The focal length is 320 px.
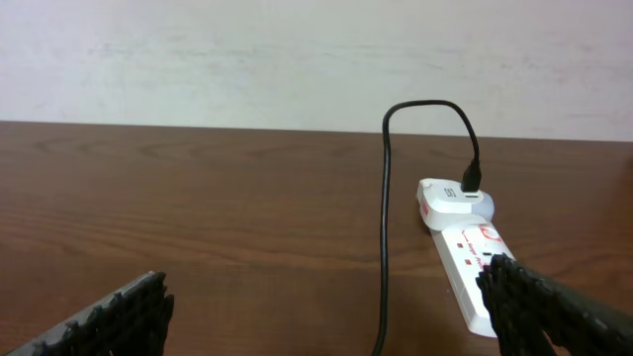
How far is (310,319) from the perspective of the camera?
27.1 cm

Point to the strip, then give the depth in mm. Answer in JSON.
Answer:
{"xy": [465, 259], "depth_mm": 299}

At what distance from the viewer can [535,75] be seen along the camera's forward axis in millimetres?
545

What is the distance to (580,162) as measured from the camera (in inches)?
20.38

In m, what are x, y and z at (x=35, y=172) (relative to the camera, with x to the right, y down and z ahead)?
(-0.418, -0.006, 0.477)

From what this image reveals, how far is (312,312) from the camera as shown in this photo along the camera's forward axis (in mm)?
277

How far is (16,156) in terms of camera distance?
0.520m

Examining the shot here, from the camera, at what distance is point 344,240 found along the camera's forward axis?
1.169ft

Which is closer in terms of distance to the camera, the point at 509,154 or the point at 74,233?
the point at 74,233

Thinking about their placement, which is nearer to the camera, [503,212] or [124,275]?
[124,275]

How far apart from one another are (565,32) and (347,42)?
0.346m

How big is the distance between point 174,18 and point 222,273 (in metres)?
0.447

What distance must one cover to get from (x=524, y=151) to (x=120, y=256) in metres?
0.618

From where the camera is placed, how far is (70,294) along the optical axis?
291 millimetres

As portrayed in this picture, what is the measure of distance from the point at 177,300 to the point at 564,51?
66.5cm

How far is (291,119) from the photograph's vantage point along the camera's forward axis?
0.619 m

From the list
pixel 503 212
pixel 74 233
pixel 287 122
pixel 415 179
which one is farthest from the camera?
pixel 287 122

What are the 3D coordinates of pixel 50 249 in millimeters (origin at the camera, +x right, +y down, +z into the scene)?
(-280, 78, 339)
